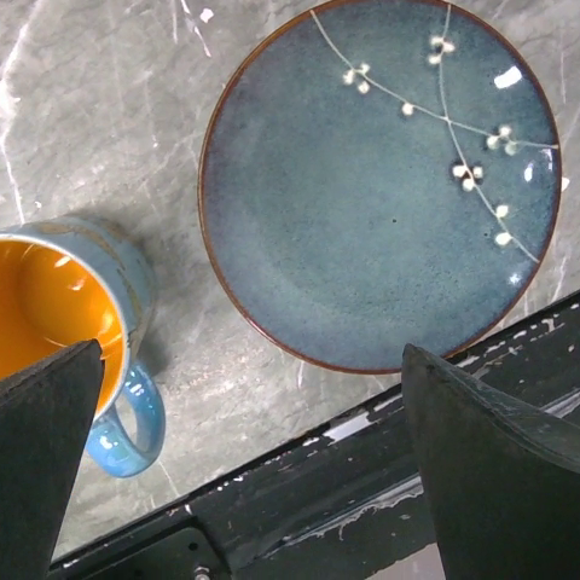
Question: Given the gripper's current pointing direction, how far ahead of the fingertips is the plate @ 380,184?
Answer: 16.8cm

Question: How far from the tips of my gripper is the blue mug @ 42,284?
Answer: 19.5cm

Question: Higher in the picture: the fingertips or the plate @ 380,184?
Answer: the plate @ 380,184

